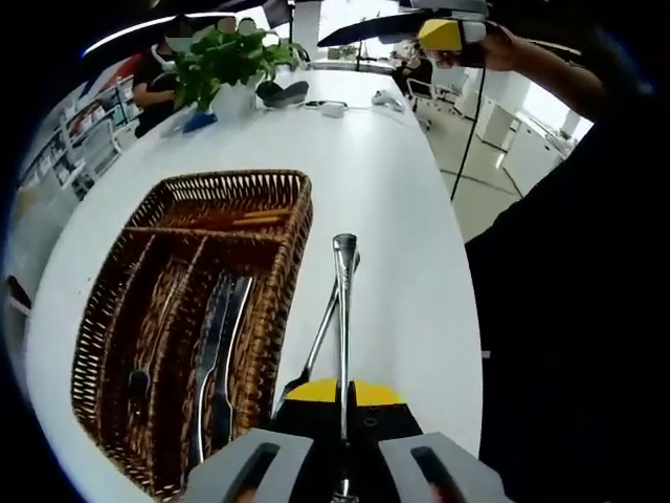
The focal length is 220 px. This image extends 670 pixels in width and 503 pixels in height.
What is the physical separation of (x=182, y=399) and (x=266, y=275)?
0.489 ft

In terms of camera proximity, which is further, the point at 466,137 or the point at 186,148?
the point at 466,137

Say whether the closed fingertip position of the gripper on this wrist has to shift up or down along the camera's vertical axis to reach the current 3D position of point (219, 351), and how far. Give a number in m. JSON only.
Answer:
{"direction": "down", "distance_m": 0.020}

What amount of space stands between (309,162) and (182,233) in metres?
0.227

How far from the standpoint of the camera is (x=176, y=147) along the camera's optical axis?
0.388 m

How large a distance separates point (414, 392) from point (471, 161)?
241.4cm

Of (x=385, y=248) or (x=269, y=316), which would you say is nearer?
(x=269, y=316)

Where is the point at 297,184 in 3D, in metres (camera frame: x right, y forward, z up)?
(-0.056, 0.234, 0.098)

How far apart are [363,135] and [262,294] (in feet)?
1.251

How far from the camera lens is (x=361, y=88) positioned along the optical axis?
699 mm

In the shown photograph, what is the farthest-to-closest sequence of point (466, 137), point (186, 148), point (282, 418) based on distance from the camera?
point (466, 137) > point (186, 148) > point (282, 418)

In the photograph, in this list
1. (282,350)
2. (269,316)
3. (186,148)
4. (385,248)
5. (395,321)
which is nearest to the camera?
(269,316)

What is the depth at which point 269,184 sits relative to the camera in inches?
9.29

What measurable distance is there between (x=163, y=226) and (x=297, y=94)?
0.500m

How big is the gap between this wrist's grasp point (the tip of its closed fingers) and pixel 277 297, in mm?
69

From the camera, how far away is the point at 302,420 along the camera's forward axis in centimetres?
6.8

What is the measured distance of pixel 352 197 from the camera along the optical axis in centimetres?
28.2

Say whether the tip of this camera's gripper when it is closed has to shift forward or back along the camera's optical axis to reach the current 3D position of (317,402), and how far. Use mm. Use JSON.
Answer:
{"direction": "back", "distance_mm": 43}

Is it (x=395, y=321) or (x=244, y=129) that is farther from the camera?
(x=244, y=129)

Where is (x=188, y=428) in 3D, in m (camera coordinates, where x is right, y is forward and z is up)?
(-0.140, 0.119, -0.138)

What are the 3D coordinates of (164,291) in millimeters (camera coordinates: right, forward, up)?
(-202, 182, -23)

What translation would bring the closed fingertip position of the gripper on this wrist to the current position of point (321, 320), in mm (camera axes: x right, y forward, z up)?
(-20, 70, 6)

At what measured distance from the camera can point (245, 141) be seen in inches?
14.54

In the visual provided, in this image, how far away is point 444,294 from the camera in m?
0.216

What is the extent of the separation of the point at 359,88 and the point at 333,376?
3.311 feet

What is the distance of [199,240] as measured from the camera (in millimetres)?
179

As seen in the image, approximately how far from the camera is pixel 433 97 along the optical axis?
175.2 cm
